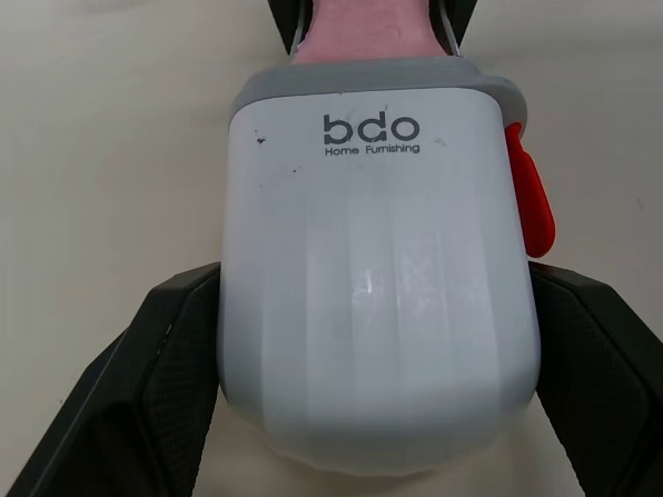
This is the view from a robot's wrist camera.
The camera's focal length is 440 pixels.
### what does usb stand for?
universal serial bus

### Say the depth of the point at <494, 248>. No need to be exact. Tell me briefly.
Estimated at 8 centimetres.

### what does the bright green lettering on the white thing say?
the lettering is actually dark grey, and it says "bdo home furnishing".

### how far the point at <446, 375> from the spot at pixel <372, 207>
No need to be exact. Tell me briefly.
They're about 3 centimetres apart.

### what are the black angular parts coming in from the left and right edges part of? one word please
gripper

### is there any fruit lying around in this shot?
no, no fruit here

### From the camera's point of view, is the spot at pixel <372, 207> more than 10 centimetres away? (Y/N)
N

